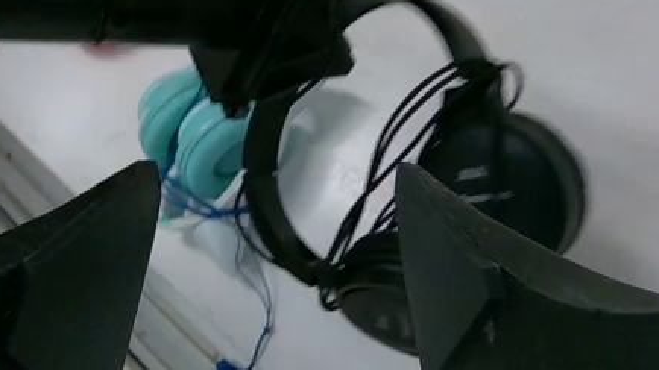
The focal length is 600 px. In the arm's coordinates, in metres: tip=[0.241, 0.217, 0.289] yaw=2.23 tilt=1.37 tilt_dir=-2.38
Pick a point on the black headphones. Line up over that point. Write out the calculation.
Black headphones: at (498, 156)
Where the gripper would land: (492, 311)
Error right in the image: about 0.039 m
Error up in the image: about 0.039 m
Image right, in the arm's axes = (cos(yaw), sin(yaw)) = (cos(2.23), sin(2.23)) = (-0.612, 0.790)
Image up, in the arm's axes = (-sin(yaw), cos(yaw)) = (-0.790, -0.612)
Move = error right * image right + error up * image up = 0.039 * (-0.612, 0.790) + 0.039 * (-0.790, -0.612) = (-0.055, 0.007) m
Goal = tip + move = (0.241, 0.217) + (-0.055, 0.007) = (0.186, 0.224) m
Distance to move = sqrt((-0.055)^2 + 0.007^2) = 0.055 m
Lined up to begin with (within 0.02 m)? 0.055 >= 0.02, so no
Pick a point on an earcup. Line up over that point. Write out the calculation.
Earcup: at (173, 93)
Where the gripper would land: (492, 311)
Error right in the image: about -0.199 m
Error up in the image: about 0.160 m
Image right, in the arm's axes = (cos(yaw), sin(yaw)) = (cos(2.23), sin(2.23)) = (-0.612, 0.790)
Image up, in the arm's axes = (-sin(yaw), cos(yaw)) = (-0.790, -0.612)
Move = error right * image right + error up * image up = -0.199 * (-0.612, 0.790) + 0.160 * (-0.790, -0.612) = (-0.005, -0.255) m
Goal = tip + move = (0.241, 0.217) + (-0.005, -0.255) = (0.236, -0.038) m
Distance to move = sqrt((-0.005)^2 + (-0.255)^2) = 0.255 m
Lined up to begin with (within 0.02 m)? 0.255 >= 0.02, so no
